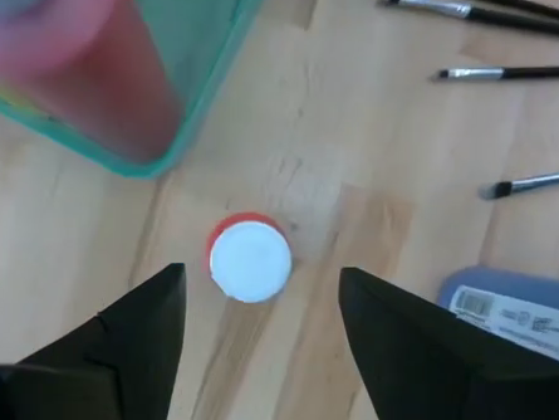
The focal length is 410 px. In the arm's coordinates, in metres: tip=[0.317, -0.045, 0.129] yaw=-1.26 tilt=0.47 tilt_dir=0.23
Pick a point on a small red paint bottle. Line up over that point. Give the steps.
Small red paint bottle: pixel (250, 258)
Going straight down, the gripper lands at: (255, 278)
Gap right in the image ≈ -0.001 m
Gap up in the image ≈ 0.007 m
Image right, in the arm's axes = (cos(yaw), sin(yaw)) = (cos(-1.26), sin(-1.26)) = (0.306, -0.952)
Image up, in the arm's axes = (-sin(yaw), cos(yaw)) = (0.952, 0.306)
Move = gap right × image right + gap up × image up = -0.001 × (0.306, -0.952) + 0.007 × (0.952, 0.306) = (0.006, 0.003) m
Goal = tip + move = (0.317, -0.045) + (0.006, 0.003) = (0.323, -0.042) m
Length of the move = √(0.006² + 0.003²) = 0.007 m
Lined up before the move (within 0.02 m)? 0.007 < 0.02, so yes
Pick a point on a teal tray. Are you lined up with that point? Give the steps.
Teal tray: pixel (197, 101)
Going straight down, the gripper lands at: (255, 278)
Gap right in the image ≈ -0.023 m
Gap up in the image ≈ 0.097 m
Image right, in the arm's axes = (cos(yaw), sin(yaw)) = (cos(-1.26), sin(-1.26)) = (0.306, -0.952)
Image up, in the arm's axes = (-sin(yaw), cos(yaw)) = (0.952, 0.306)
Move = gap right × image right + gap up × image up = -0.023 × (0.306, -0.952) + 0.097 × (0.952, 0.306) = (0.085, 0.052) m
Goal = tip + move = (0.317, -0.045) + (0.085, 0.052) = (0.402, 0.007) m
Length of the move = √(0.085² + 0.052²) = 0.100 m
Lined up (within 0.02 m)? 0.100 ≥ 0.02, so no
